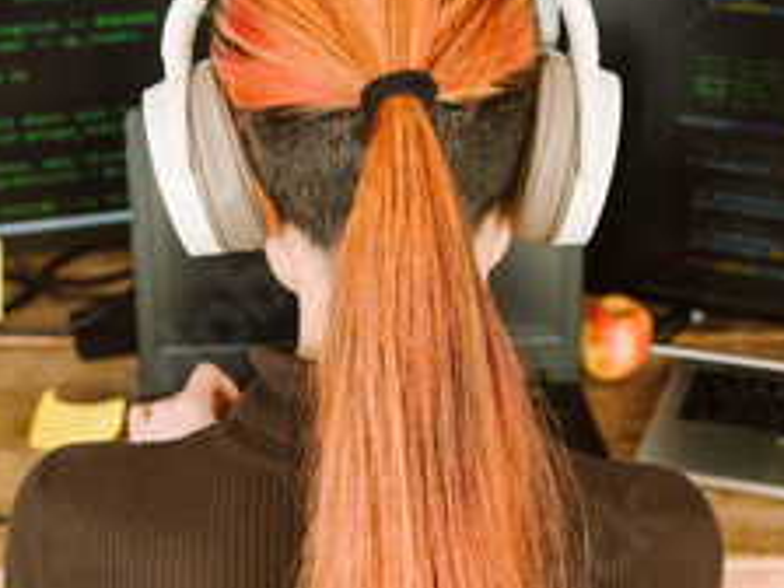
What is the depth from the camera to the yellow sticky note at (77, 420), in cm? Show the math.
Edges: (30, 420), (126, 420)
Real span parallel to the image plane: about 8.3 cm
Span in pixels = 126 - 30 = 96 px
Focal length: about 1430 px
Depth = focal length * real span / span in pixels = 1430 * 8.3 / 96 = 123.6 cm
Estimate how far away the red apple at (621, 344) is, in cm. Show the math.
Edges: (613, 294), (613, 382)
Real span parallel to the image plane: about 8.2 cm
Span in pixels = 382 - 294 = 88 px
Depth = focal length * real span / span in pixels = 1430 * 8.2 / 88 = 133.2 cm
